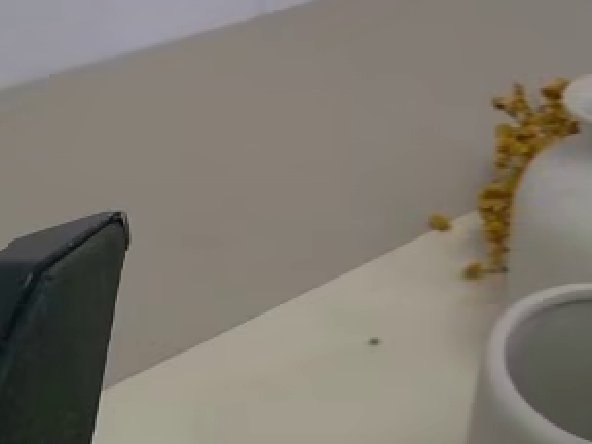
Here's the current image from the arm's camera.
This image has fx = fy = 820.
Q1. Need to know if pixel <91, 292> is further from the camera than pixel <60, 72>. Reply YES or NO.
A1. NO

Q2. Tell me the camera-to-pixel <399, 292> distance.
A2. 413 mm

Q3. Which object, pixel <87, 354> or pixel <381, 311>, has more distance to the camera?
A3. pixel <381, 311>

